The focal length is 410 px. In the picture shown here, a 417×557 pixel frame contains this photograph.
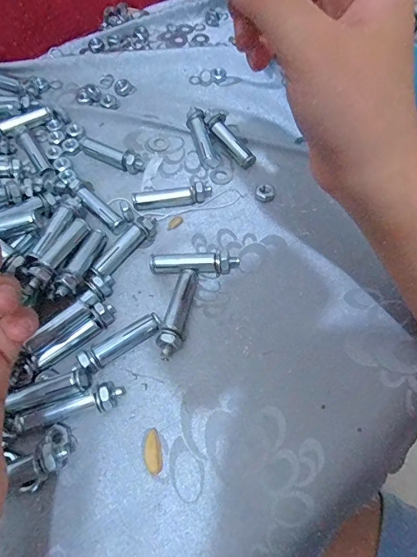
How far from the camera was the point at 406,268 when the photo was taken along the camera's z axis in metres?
0.20

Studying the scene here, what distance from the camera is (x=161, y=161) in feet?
1.02

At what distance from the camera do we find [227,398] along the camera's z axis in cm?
22.7

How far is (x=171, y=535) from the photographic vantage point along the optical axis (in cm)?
19.6

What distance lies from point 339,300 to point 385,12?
15.3 cm

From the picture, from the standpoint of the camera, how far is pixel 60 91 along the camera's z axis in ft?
1.17

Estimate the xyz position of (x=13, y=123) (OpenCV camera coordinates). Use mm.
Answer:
(-152, -121, 318)

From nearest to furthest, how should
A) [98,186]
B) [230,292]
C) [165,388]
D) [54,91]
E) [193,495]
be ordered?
[193,495]
[165,388]
[230,292]
[98,186]
[54,91]

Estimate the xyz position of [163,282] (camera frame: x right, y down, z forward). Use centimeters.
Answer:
(-2.9, 0.2, 26.2)

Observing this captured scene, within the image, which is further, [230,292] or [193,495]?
[230,292]

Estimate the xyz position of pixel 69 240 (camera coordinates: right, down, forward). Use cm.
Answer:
(-8.8, -2.4, 26.0)

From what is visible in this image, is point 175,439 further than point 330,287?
No

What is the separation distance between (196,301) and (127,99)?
0.656 feet

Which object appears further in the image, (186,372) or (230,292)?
(230,292)

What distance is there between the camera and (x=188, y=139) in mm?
323

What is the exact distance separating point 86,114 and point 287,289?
219 mm

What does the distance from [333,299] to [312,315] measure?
0.059ft

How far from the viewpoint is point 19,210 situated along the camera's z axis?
0.879 ft

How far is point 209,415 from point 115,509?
0.07 metres

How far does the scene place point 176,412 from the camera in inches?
8.79

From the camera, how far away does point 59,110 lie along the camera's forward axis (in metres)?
0.33

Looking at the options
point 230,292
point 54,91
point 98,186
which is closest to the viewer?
point 230,292

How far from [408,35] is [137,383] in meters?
0.21
